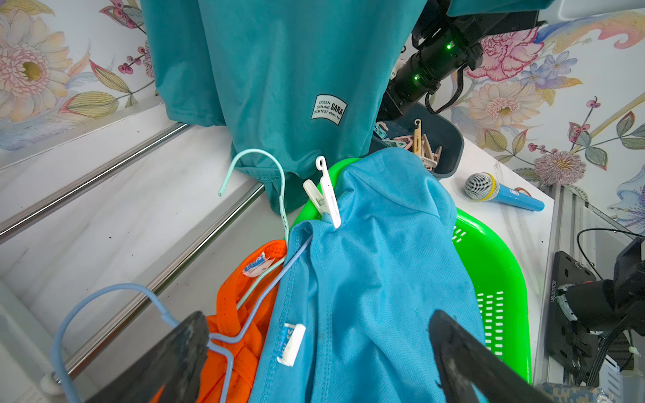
Q1. The orange garment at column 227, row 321, relative to the gripper: left side or right side?
A1. left

Q2. What's the distance between the gripper's fingertips and the white clothespin? Answer in inches. Roughly is fine. Digits only.
A2. 6

Q3. Give me the depth of the orange garment. Answer in inches. Roughly is fine. Digits only.
A3. 6

